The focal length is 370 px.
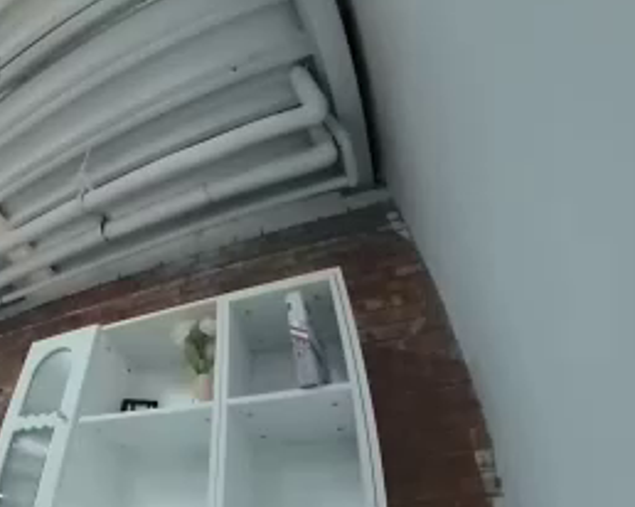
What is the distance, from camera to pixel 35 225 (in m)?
1.372

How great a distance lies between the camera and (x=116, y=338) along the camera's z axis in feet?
3.271

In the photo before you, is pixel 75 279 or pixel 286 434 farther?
pixel 75 279

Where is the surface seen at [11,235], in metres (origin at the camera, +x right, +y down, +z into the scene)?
(-1.394, -0.172, 1.379)

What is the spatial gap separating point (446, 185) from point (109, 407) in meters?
1.113

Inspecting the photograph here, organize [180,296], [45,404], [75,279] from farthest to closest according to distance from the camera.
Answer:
[75,279] → [180,296] → [45,404]

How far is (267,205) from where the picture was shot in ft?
5.111

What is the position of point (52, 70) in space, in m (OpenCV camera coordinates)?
(-1.049, -0.899, 1.357)

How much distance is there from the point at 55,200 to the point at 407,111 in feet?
5.506

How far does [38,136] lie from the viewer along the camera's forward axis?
4.954 ft

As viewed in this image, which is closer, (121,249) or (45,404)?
(45,404)

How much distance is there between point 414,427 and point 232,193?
3.364ft

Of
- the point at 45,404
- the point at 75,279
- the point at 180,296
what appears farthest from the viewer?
the point at 75,279

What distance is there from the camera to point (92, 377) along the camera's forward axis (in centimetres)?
87.6

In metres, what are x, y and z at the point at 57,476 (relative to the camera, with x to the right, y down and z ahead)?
(-0.570, 0.515, 0.610)

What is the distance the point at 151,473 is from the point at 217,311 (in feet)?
1.668

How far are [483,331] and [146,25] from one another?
158.1 centimetres

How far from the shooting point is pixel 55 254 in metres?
1.482

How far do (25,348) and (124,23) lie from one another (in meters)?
1.667

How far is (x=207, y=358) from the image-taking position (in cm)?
92.2

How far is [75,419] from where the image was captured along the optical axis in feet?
2.421

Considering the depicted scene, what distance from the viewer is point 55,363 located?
2.977 feet
